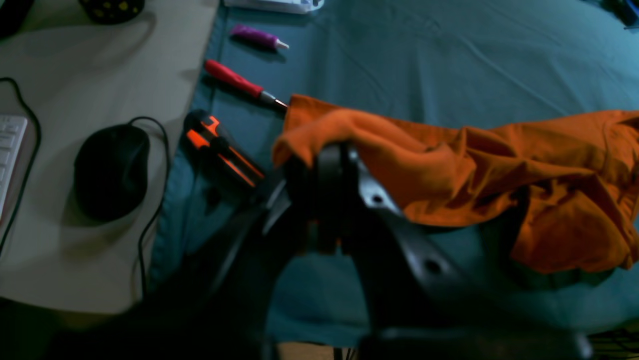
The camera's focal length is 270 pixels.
Say the depth of the point at column 169, row 61.
A) 47 inches
B) 26 inches
C) 14 inches
D) 8 inches
C
Say the depth of the point at column 139, row 283.
A) 5 inches
B) 11 inches
B
Say the depth of the point at column 601, row 237.
A) 6 inches
B) 10 inches
C) 4 inches
B
Say the depth of the point at column 212, row 134.
A) 12 inches
B) 26 inches
A
Say the depth of the point at column 284, row 16.
A) 31 inches
B) 16 inches
B
